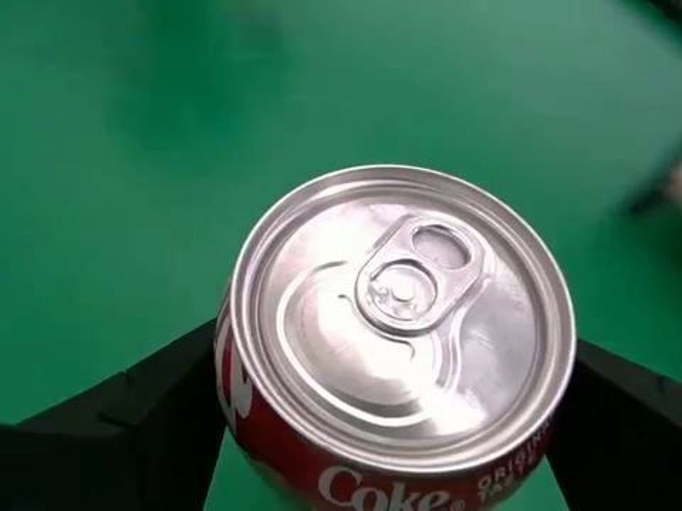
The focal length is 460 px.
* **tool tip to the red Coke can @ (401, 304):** 3.2 cm
